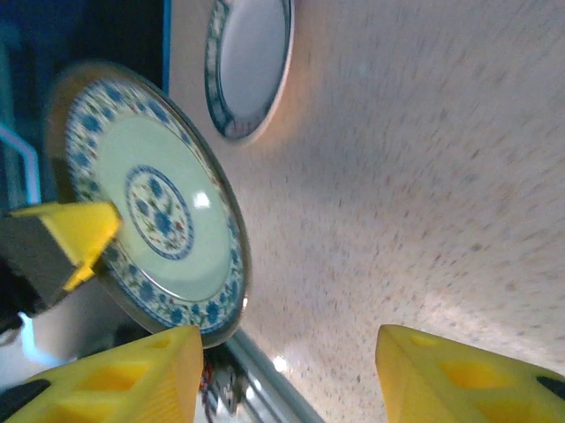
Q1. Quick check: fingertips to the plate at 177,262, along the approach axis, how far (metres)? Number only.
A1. 0.092

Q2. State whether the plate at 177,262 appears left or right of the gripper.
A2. left

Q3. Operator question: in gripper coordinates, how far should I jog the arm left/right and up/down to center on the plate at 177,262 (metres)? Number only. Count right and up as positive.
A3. (-0.061, -0.036)

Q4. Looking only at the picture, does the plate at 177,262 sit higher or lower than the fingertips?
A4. higher

